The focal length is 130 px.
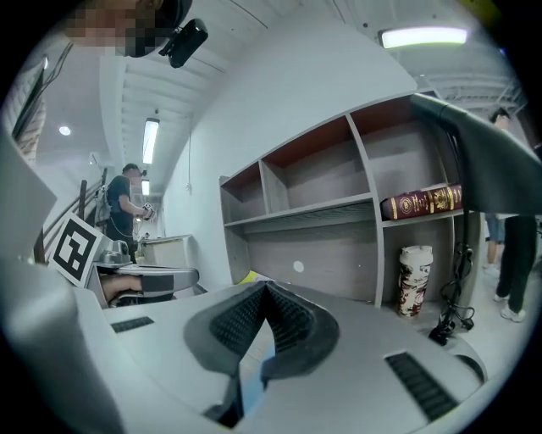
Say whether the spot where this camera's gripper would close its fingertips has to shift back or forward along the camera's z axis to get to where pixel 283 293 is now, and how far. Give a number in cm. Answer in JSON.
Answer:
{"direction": "back", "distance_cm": 2.1}

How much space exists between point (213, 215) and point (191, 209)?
1.870 ft

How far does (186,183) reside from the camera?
1.441 meters

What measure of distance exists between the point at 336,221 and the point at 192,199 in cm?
144.4

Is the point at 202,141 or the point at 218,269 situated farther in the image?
the point at 202,141

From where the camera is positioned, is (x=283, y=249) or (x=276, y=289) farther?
(x=283, y=249)

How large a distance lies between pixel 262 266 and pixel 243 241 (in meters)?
0.173

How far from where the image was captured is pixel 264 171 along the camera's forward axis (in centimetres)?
43.2

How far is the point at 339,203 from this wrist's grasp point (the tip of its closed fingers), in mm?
252

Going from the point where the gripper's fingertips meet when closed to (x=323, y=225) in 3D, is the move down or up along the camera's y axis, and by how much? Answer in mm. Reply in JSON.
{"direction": "up", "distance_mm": 31}

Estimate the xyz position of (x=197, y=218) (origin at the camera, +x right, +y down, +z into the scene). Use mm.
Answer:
(-739, -14, 1226)

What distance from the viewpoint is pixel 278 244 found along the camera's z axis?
567 millimetres

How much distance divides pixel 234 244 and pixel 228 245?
0.034m

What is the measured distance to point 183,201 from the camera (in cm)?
157.2

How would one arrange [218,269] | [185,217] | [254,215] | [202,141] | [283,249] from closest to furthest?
[283,249] < [254,215] < [218,269] < [202,141] < [185,217]

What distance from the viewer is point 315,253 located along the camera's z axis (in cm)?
45.5

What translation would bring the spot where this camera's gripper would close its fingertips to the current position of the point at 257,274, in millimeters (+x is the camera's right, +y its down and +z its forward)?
(-58, 241, 550)

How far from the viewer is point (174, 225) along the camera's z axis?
201.5cm

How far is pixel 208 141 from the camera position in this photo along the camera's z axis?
102.9 cm

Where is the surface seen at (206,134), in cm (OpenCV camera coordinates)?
(-63.1, -85.7, 106.9)

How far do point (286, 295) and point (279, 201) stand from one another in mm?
412

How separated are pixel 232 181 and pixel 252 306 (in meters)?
0.589

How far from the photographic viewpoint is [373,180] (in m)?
0.217

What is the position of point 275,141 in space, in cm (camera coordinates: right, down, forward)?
(3.2, -37.6, 55.6)

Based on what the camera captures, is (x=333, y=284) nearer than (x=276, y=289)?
No

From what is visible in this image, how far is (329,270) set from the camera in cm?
41.8

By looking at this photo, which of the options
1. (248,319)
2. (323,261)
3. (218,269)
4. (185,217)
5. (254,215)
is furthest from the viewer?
(185,217)
